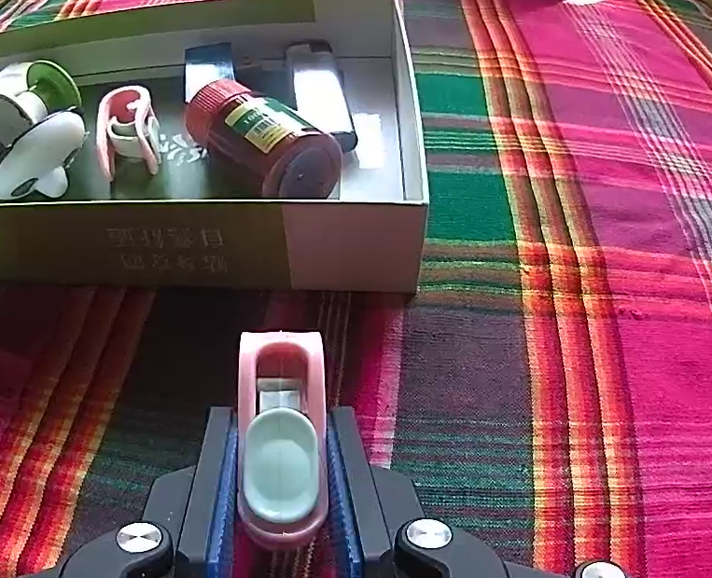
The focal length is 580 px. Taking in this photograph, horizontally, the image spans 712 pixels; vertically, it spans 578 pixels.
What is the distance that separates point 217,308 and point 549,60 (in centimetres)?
21.9

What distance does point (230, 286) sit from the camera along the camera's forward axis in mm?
172

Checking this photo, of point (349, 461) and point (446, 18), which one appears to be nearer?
point (349, 461)

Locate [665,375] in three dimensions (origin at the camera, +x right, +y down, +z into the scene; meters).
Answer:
(0.094, 0.026, 0.154)

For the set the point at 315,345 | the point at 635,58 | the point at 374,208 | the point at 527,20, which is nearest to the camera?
the point at 315,345

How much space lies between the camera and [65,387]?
15.0 centimetres

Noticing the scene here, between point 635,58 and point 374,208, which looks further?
point 635,58

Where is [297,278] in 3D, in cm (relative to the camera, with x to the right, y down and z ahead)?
(-1.7, -0.3, 16.8)

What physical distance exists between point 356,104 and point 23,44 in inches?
7.16

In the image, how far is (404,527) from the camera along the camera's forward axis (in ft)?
0.265

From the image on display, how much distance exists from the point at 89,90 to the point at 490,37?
215mm

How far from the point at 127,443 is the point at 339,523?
0.260ft

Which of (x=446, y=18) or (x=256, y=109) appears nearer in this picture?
(x=256, y=109)

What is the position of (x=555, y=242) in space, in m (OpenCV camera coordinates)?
(0.069, -0.015, 0.188)

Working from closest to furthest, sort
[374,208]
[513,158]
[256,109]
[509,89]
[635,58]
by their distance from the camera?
[374,208], [256,109], [513,158], [509,89], [635,58]

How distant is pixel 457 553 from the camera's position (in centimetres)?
7.5

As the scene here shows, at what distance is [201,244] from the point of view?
0.157 meters

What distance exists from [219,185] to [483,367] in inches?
4.48

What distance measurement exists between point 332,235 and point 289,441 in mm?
67

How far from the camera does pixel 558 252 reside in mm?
185

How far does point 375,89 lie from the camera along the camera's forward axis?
0.802 ft

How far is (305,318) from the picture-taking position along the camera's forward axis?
16.7 cm

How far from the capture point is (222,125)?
18.1 centimetres
